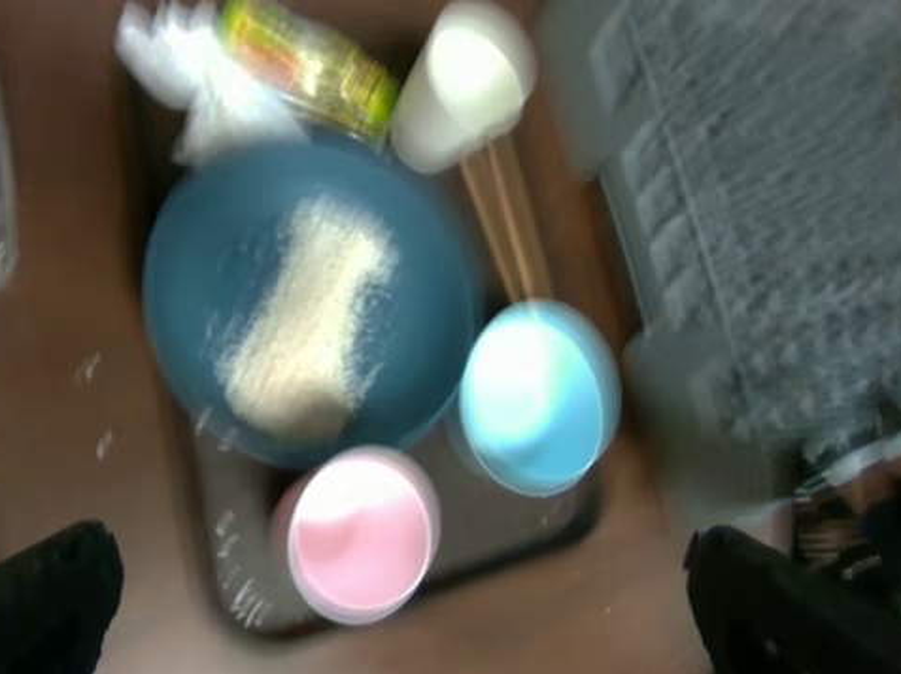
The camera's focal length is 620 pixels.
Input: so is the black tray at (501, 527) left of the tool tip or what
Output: no
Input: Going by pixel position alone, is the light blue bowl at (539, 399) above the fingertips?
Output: yes
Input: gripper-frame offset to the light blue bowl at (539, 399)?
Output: right by 10.3cm, down by 17.2cm and forward by 32.9cm
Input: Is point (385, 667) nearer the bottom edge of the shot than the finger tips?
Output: yes
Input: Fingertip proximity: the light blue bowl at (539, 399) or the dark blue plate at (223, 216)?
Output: dark blue plate
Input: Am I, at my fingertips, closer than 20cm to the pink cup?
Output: no
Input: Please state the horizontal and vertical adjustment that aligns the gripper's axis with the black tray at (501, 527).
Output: right by 6.9cm and down by 23.6cm
